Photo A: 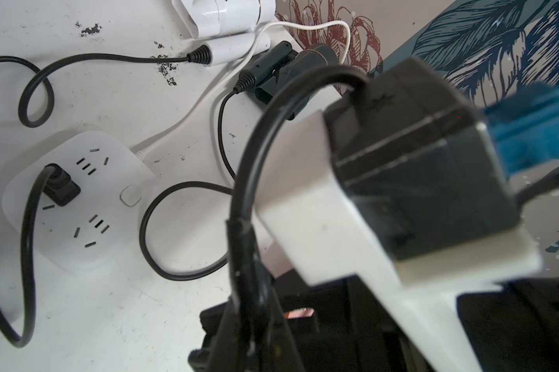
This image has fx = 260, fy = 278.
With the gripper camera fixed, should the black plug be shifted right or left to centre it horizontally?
Right
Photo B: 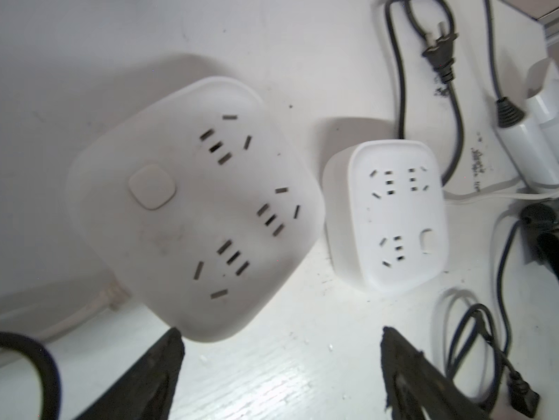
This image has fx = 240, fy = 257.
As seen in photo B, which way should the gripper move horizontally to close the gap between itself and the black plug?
Right
